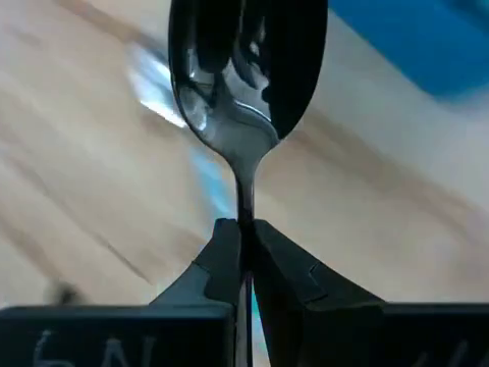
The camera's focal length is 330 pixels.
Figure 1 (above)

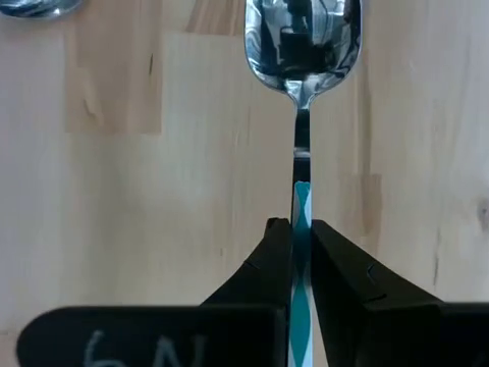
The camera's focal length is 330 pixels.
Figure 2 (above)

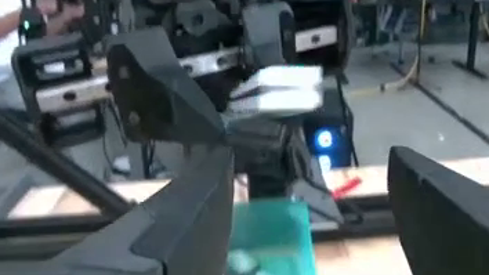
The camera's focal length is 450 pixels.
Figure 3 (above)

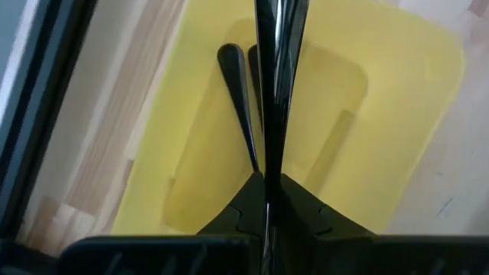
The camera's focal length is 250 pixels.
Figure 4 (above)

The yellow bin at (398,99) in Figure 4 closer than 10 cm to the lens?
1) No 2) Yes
1

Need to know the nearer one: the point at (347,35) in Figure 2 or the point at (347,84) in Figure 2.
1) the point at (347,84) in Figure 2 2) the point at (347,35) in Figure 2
2

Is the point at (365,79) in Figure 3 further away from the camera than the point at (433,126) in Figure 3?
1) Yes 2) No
1

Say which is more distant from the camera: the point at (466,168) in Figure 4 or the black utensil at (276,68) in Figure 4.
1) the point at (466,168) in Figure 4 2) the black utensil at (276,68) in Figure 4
1

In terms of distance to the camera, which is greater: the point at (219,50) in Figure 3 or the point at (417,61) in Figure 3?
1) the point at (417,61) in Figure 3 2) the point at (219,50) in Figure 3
1

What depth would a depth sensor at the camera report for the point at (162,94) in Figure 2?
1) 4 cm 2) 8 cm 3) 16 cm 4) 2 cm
3

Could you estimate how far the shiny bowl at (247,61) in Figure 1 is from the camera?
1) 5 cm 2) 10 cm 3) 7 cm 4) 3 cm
2

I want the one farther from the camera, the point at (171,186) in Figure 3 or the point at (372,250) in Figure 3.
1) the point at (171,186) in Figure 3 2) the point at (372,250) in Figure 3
2

